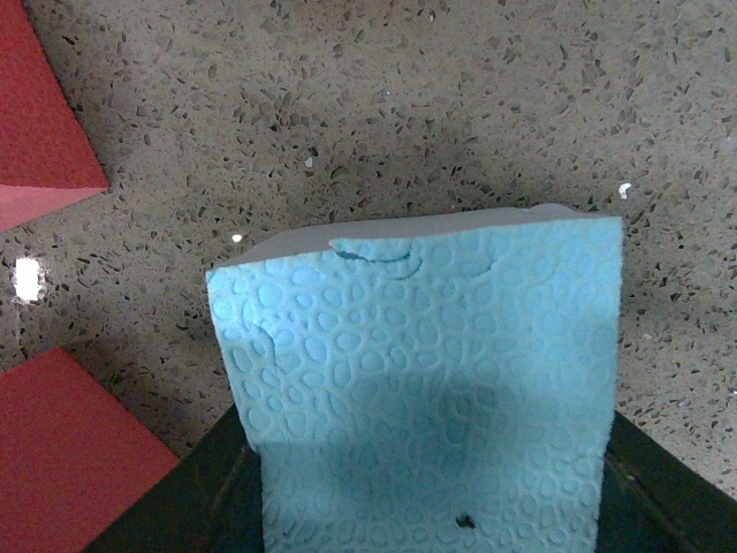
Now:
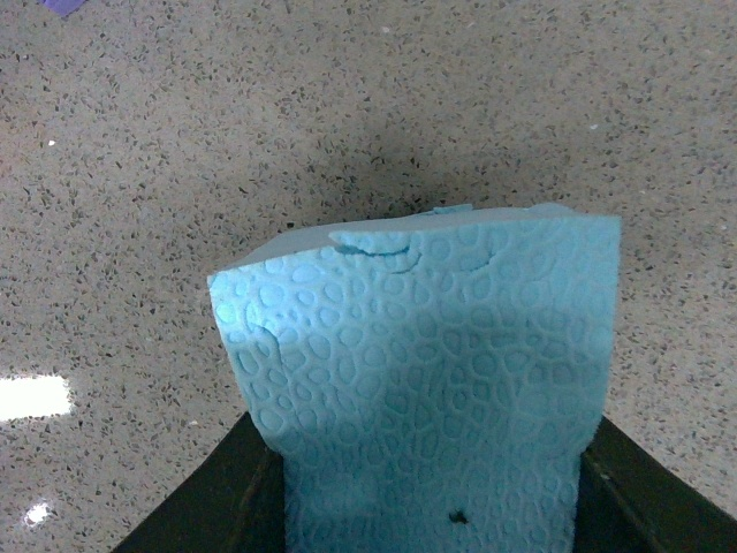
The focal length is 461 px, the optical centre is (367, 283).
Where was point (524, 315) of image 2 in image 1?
moved
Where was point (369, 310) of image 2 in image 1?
moved
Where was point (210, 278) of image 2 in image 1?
moved
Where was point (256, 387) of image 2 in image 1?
moved
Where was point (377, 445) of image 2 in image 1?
moved
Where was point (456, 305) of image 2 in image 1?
moved
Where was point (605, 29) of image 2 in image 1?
out of view
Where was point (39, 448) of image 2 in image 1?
hidden
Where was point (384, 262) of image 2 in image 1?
moved
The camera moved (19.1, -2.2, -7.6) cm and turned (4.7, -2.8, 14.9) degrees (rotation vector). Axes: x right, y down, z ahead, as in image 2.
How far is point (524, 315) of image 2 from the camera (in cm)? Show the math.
In image 1: it moved, so can't triangulate
Depth by eye ~ 6.6 cm
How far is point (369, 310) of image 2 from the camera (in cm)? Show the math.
In image 1: it moved, so can't triangulate
Depth by eye ~ 6.6 cm
